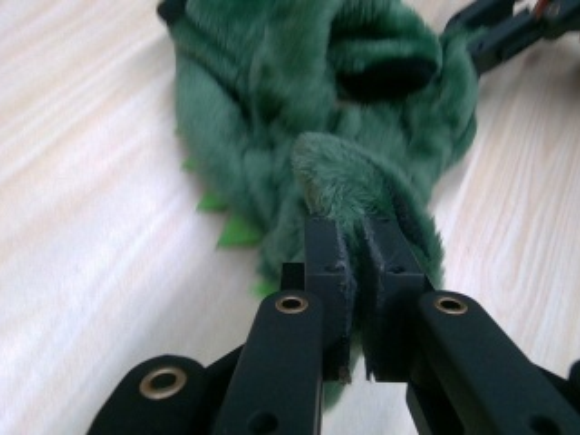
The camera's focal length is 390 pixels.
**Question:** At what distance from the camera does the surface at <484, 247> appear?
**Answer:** 0.198 meters, roughly.

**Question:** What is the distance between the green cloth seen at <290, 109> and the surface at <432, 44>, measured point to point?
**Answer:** Looks like 0.079 meters.

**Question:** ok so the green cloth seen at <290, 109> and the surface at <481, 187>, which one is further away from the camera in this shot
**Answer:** That would be the surface at <481, 187>.

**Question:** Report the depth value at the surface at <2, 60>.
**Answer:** It's 0.200 meters away.

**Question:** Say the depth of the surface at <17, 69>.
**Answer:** The depth is 0.199 meters.

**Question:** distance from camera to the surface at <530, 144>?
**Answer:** That's 0.239 meters.

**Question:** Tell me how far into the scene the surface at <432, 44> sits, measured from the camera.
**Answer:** Roughly 0.188 meters.

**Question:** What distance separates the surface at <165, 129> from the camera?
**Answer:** The surface at <165, 129> sits about 0.197 meters away.

